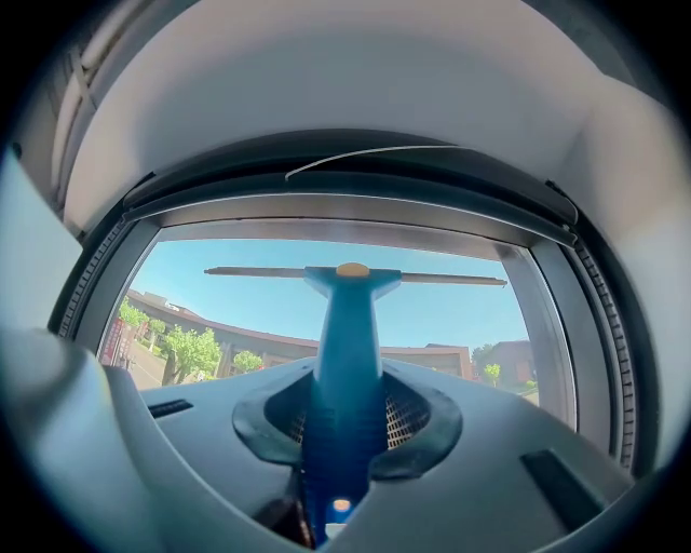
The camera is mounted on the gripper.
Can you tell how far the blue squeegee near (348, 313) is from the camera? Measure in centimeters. 9.8
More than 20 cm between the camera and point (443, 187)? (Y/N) N.
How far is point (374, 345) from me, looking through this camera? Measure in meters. 0.087
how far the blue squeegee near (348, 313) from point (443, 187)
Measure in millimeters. 137
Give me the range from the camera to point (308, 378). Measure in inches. 3.0
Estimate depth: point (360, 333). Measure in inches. 3.6
